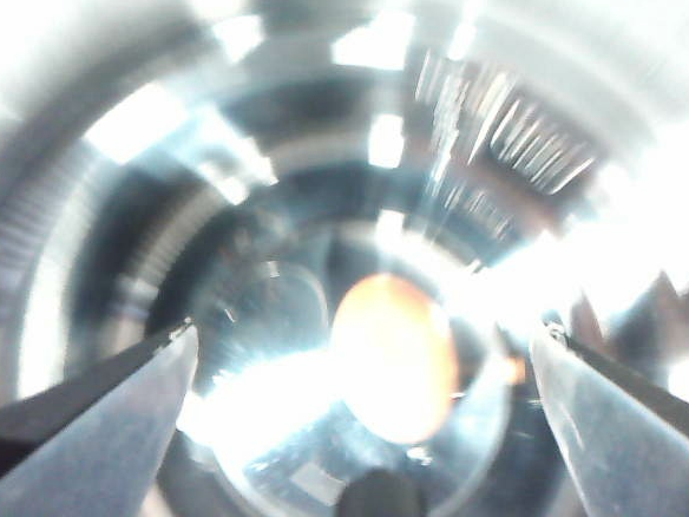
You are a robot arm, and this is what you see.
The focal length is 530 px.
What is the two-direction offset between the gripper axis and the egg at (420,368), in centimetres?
right: 2.1, down: 6.9
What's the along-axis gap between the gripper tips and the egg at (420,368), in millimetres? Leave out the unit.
82
